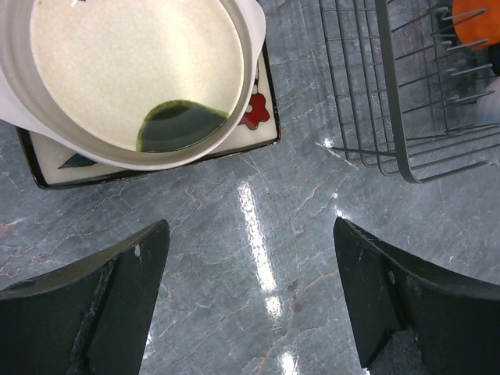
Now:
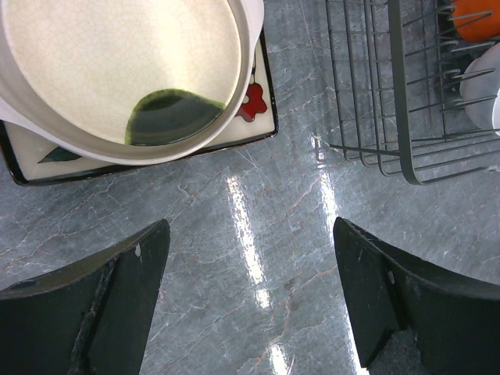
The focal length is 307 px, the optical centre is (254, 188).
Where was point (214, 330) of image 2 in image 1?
[219, 328]
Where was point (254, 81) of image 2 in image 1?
[257, 91]
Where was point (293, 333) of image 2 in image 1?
[297, 334]
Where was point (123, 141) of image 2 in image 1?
[134, 148]
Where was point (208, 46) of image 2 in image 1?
[213, 60]
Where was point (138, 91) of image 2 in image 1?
[149, 102]
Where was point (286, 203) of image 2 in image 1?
[289, 207]
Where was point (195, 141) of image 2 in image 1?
[201, 147]
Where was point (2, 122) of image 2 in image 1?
[27, 131]
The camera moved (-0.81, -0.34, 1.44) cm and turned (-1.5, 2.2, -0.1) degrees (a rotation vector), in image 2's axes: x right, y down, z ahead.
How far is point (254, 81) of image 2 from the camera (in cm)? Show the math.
Same point in image 1: (257, 91)
Lens distortion: small
With the camera's turn undone = (257, 91) rotated by (1.5, -2.2, 0.1) degrees = (245, 82)
Shift in x = 245 − 254 = -9 px, too small to triangulate
Estimated depth ≈ 27.7 cm
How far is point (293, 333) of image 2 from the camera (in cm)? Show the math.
Same point in image 1: (297, 334)
Lens distortion: small
With the camera's turn undone = (297, 334) rotated by (1.5, -2.2, 0.1) degrees = (284, 324)
Shift in x = 284 − 293 = -9 px, too small to triangulate
Estimated depth ≈ 33.1 cm
